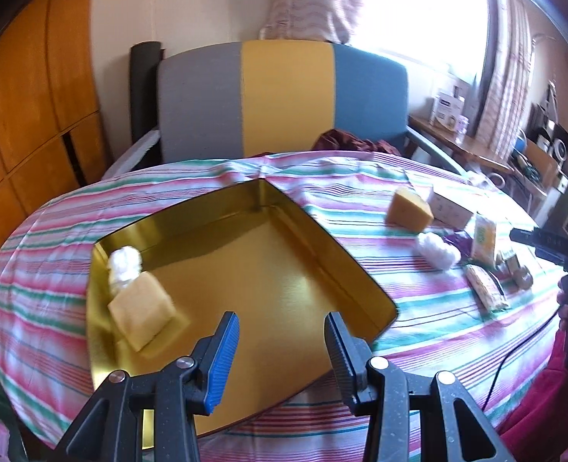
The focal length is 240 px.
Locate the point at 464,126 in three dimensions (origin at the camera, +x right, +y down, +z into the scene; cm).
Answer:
(116.2, -71.7, 109.4)

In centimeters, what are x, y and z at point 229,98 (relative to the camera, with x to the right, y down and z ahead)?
(-21.7, -54.3, 83.8)

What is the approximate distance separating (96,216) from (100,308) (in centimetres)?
28.5

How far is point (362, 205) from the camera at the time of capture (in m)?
0.404

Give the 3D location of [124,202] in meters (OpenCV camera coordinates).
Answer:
(-0.333, -0.068, 0.413)

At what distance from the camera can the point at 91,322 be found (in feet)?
0.551

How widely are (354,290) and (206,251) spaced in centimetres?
19.7

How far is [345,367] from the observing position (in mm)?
73

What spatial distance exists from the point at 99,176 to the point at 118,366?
1.254 m

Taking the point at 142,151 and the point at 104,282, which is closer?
the point at 104,282

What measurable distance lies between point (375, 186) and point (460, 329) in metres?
0.321

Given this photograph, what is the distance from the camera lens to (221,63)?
2.520 ft

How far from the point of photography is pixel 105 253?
26.4 cm

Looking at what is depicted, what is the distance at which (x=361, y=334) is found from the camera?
0.219 m

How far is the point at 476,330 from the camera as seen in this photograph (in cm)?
21.4

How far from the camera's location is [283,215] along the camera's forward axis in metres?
0.343

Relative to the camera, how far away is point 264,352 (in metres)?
0.209

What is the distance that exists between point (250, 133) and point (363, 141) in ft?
1.494

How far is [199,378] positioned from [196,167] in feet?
1.616

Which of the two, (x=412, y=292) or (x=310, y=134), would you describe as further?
(x=310, y=134)

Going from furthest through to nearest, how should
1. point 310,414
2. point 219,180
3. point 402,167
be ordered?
point 402,167 > point 219,180 > point 310,414

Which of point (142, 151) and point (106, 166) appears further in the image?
point (106, 166)

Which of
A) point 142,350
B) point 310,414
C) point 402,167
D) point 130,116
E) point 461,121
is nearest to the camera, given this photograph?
point 310,414
